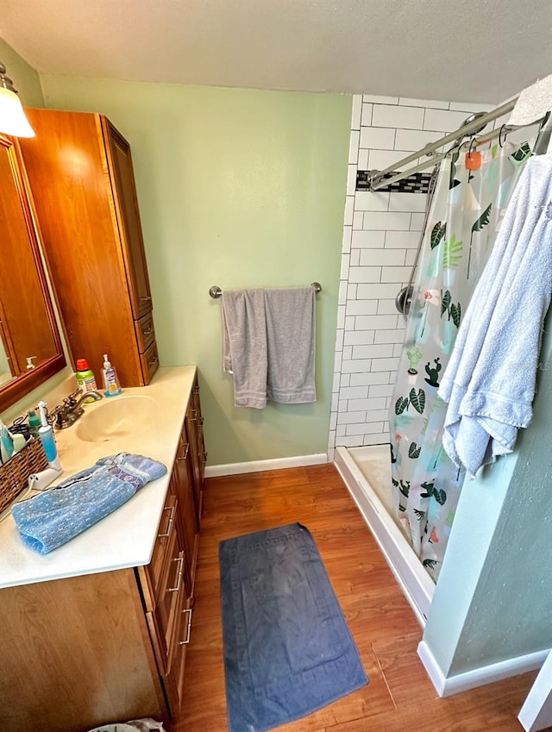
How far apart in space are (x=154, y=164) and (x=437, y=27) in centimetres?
130

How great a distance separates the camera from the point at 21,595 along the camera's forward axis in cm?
74

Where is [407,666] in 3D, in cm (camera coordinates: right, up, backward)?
(51, -116, -122)

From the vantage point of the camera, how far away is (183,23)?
1.11 meters

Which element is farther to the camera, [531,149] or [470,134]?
[470,134]

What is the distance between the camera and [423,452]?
4.71ft

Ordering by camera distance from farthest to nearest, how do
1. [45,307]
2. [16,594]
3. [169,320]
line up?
1. [169,320]
2. [45,307]
3. [16,594]

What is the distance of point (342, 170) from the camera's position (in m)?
1.76

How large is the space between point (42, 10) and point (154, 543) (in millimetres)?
1718

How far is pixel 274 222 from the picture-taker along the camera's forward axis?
178 centimetres

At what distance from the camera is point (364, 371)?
2180mm

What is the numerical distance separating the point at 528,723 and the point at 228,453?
1729mm

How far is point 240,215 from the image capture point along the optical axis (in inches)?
68.4

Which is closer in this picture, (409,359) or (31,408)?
(31,408)

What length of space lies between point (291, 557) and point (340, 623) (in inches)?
14.3

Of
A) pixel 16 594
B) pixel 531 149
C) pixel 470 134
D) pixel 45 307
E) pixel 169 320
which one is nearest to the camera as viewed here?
pixel 16 594

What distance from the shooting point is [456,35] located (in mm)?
1181

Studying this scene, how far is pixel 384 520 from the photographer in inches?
66.2

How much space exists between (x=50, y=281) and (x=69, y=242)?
0.20m

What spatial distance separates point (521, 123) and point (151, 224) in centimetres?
157

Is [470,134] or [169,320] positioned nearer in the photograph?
[470,134]

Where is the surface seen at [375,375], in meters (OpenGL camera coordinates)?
(0.70, -0.07, -2.21)

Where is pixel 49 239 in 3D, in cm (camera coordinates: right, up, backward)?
(-98, 55, -136)
